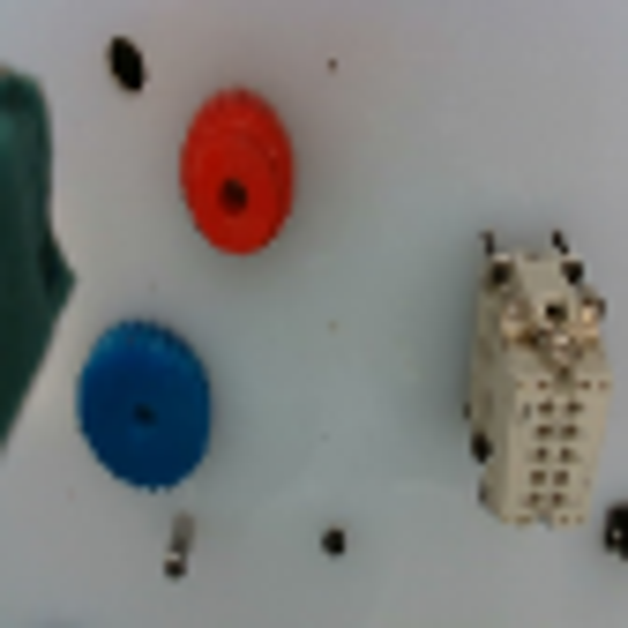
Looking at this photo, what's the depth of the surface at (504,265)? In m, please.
0.257 m
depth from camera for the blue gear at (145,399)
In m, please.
0.308 m
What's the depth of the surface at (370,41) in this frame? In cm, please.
25.7 cm
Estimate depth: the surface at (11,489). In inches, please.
13.7 in
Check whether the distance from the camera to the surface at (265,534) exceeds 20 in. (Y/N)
N
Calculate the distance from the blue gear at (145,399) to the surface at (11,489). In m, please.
0.139 m
